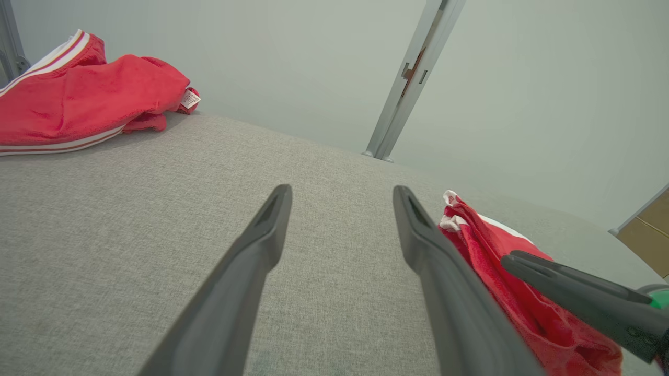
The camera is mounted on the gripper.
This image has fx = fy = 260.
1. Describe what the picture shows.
Two grey gripper fingers reach over a grey fabric-like surface with red and white cloth items at the left and right, another dark grey finger-like part at the right, and a pale wall behind.
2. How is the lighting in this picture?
The scene is evenly and fairly brightly lit, with only soft shadows.
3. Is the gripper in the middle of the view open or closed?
Open
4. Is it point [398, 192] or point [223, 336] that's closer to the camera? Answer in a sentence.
Point [223, 336] is nearer.
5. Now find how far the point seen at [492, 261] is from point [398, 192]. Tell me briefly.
About 6.7 in.
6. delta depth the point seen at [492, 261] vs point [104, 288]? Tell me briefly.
Estimated 2.0 in.
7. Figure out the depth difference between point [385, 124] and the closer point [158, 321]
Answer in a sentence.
Depth difference is 22.2 in.
